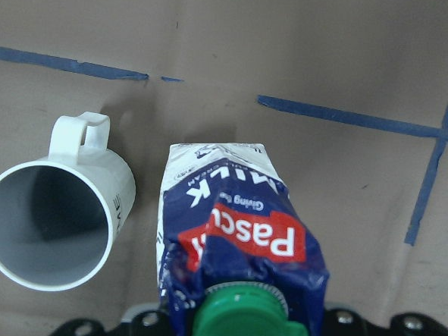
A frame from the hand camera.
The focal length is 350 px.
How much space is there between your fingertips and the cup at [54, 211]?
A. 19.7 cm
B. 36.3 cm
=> A
